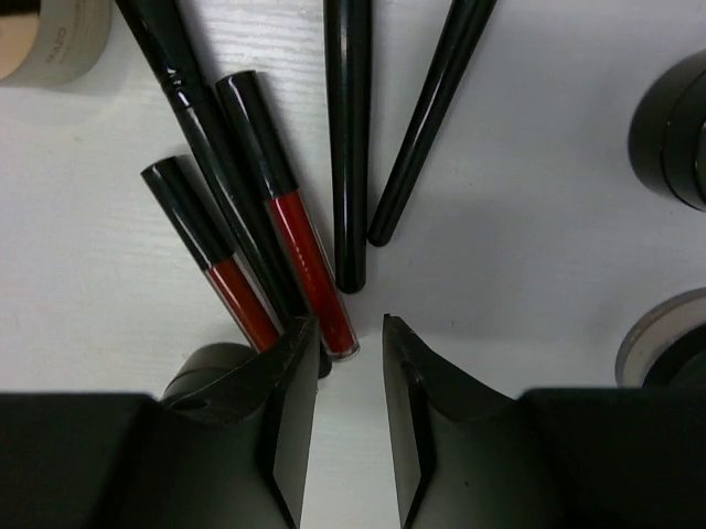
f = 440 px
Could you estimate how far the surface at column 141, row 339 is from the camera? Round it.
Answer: approx. 0.18 meters
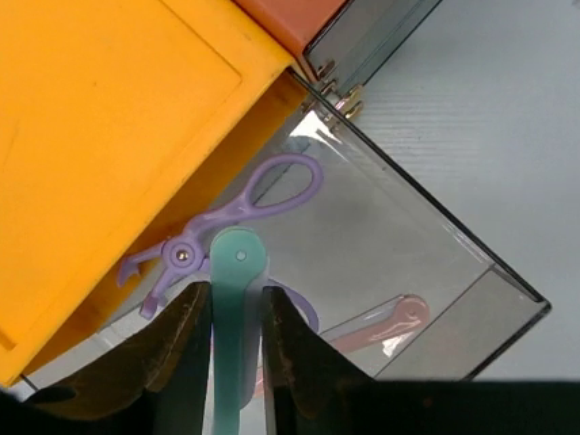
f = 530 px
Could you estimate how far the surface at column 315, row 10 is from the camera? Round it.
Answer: approx. 0.17 meters
